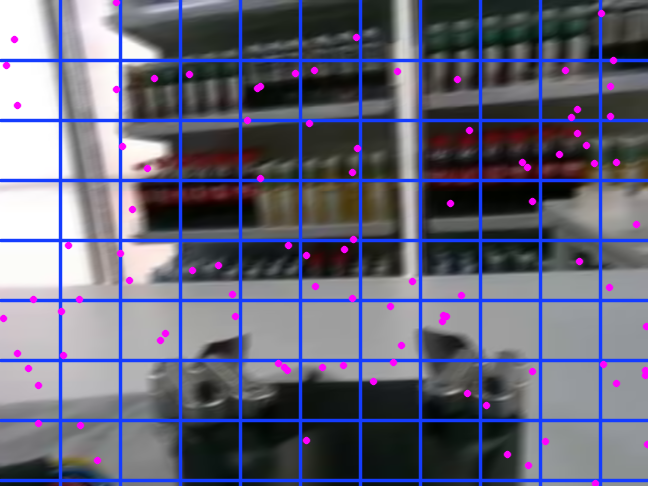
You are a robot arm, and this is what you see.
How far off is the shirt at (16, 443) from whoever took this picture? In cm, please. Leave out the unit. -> 30
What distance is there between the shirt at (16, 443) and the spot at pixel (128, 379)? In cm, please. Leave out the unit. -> 9
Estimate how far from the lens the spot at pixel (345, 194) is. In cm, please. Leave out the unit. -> 136
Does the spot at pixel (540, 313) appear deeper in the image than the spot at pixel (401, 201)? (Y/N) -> N
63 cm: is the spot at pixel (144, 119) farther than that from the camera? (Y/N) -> Y
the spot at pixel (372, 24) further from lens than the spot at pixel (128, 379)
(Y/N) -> Y
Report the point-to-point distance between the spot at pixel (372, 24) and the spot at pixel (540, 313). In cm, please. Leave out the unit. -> 134
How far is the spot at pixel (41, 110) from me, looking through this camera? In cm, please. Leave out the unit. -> 218
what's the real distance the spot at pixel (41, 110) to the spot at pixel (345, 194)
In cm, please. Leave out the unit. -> 176
